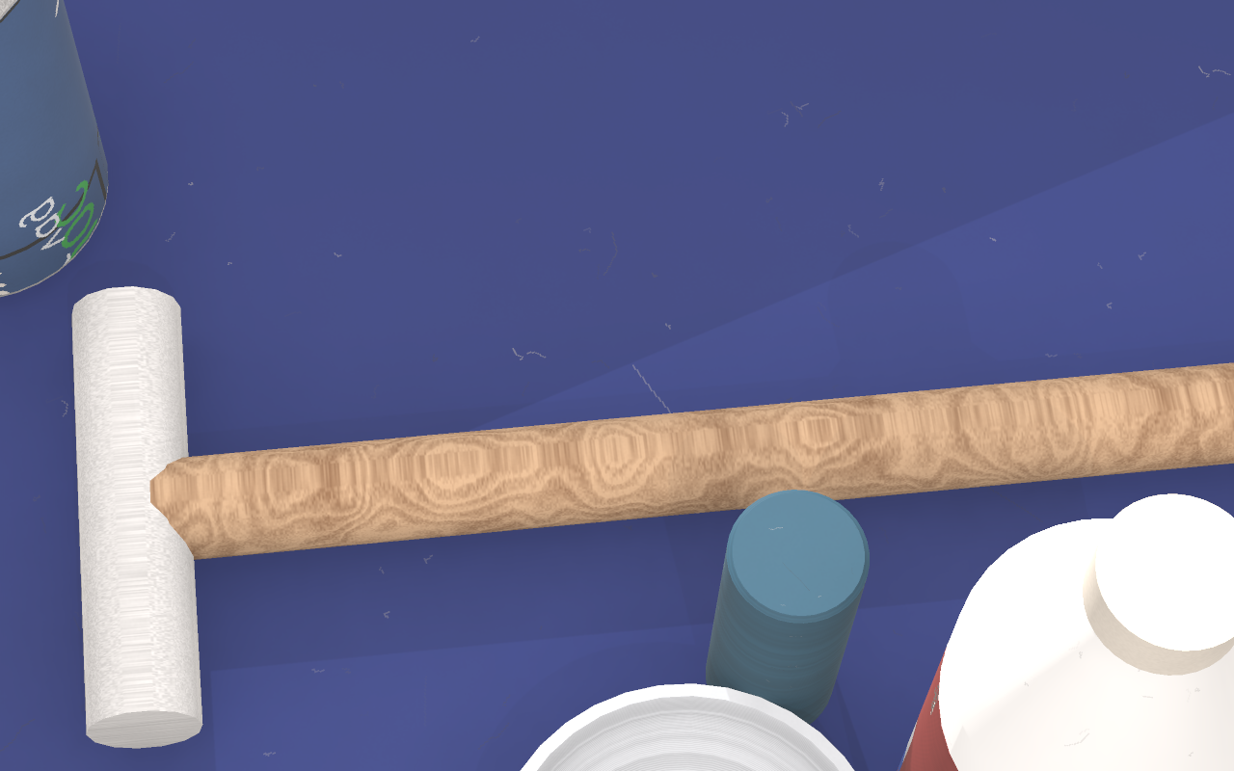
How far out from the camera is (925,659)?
69.0 cm

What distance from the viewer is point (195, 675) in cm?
66.5

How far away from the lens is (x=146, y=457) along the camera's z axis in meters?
0.678

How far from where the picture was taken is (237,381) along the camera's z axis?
71.6 centimetres

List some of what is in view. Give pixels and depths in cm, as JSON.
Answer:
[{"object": "cylinder", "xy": [788, 600], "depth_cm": 60.9}]

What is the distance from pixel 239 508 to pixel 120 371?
0.152 feet

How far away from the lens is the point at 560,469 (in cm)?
68.1

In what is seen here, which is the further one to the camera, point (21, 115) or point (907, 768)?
point (21, 115)

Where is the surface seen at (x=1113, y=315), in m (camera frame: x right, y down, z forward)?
(0.128, -0.018, 0.731)

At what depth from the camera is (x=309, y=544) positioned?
0.683 meters

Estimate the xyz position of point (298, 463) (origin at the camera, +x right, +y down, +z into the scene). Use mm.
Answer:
(-77, 19, 680)

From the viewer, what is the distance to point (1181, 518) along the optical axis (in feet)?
1.668

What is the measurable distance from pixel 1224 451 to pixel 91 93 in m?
0.308

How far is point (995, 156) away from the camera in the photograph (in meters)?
0.750

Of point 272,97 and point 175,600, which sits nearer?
point 175,600

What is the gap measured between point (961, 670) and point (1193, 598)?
0.063 metres

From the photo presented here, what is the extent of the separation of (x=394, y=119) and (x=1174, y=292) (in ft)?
0.687

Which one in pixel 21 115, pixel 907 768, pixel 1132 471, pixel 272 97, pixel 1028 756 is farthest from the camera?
pixel 272 97
